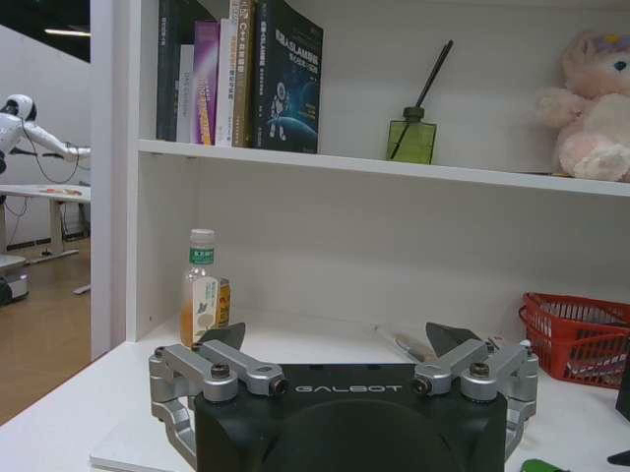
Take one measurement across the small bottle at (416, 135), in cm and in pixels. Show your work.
Physical size ≈ 8.5 cm
Endpoints: (389, 132), (434, 137)
Size in the image = sqrt((434 - 389)^2 + (137 - 132)^2) = 45 px
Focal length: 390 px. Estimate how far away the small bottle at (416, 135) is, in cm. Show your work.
Distance = focal length * physical size / size in the image = 390 * 8.5 / 45 = 73.7 cm
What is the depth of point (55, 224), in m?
3.736
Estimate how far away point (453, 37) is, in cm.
72.7
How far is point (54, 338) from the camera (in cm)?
216.4
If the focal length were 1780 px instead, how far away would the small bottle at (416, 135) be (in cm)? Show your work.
Distance = focal length * physical size / size in the image = 1780 * 8.5 / 45 = 336.2 cm
